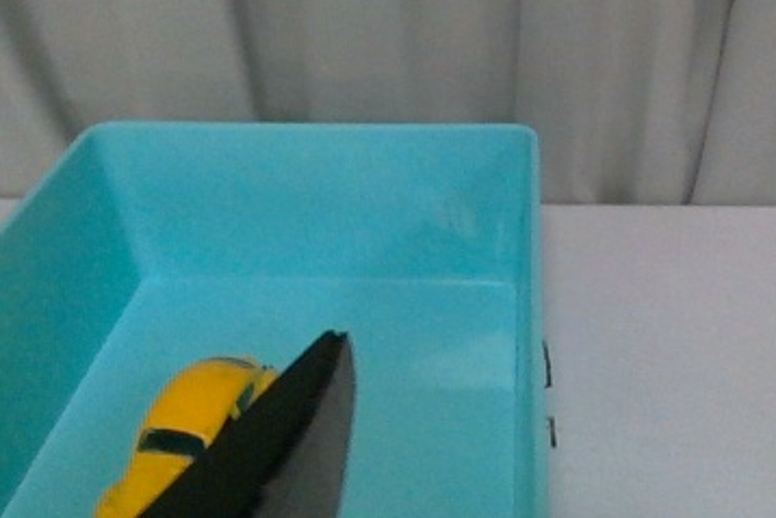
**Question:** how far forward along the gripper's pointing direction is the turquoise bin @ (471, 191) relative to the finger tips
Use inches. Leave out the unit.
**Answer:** 13.0

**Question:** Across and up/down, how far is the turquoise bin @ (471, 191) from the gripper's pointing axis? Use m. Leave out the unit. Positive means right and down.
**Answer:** [-0.030, 0.189]

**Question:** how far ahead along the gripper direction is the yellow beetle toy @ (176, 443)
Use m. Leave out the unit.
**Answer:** 0.171

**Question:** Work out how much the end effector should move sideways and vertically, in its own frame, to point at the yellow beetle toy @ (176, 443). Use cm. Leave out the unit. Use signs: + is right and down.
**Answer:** [-14.6, 21.1]

